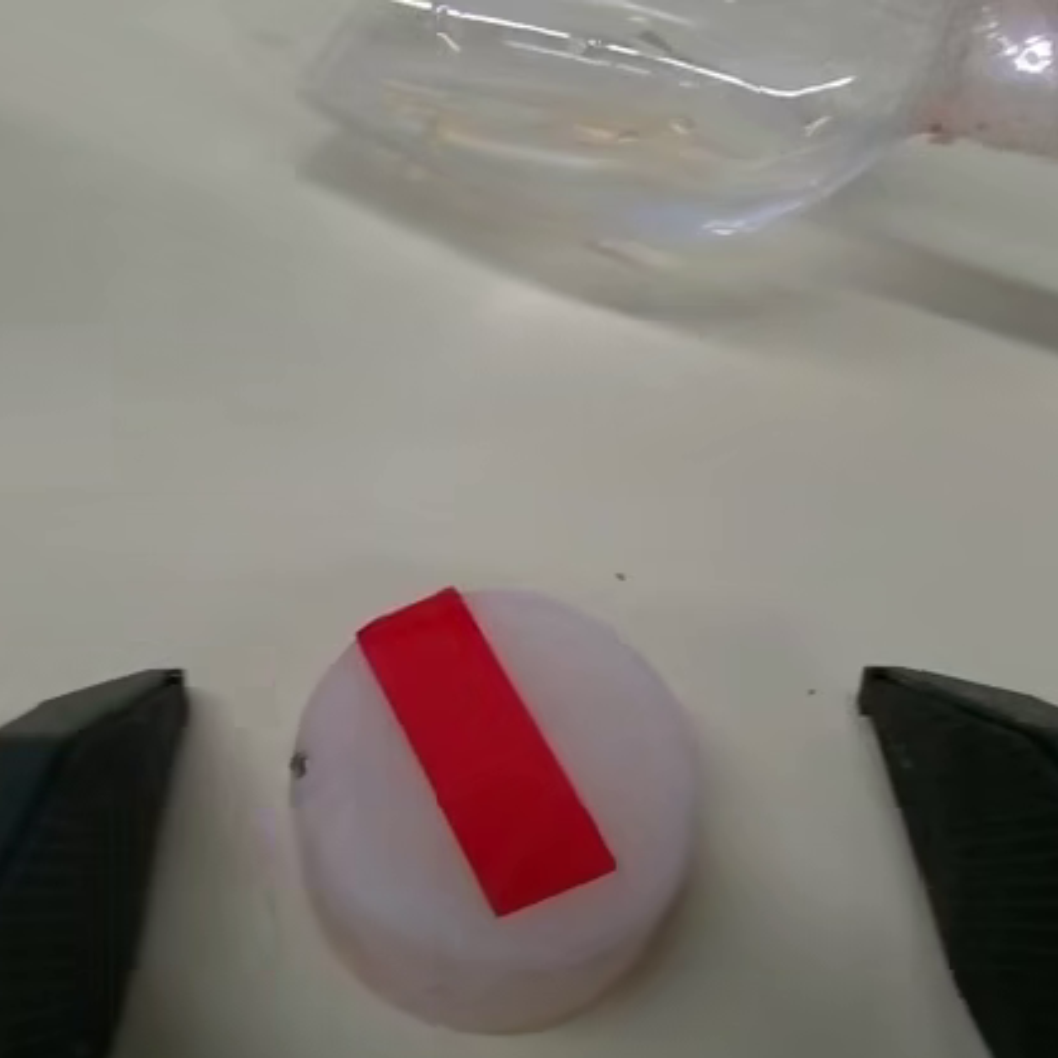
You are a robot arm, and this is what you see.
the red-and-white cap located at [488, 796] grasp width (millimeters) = 35
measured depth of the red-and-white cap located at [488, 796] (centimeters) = 8.0
